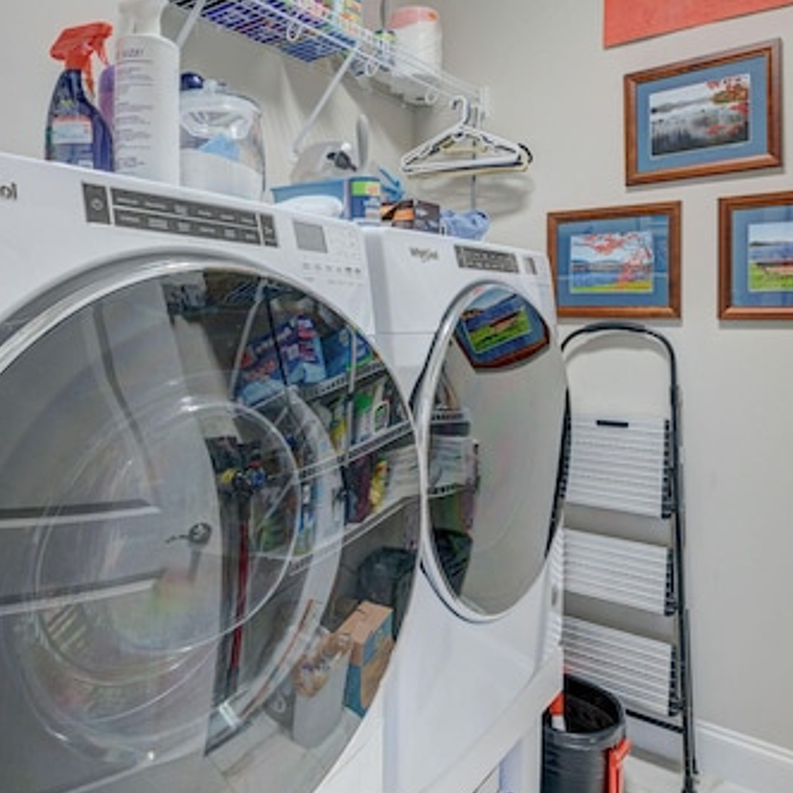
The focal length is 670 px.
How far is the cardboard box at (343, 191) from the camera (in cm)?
132.4
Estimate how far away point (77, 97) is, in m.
0.88
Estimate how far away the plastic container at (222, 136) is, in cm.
114.1
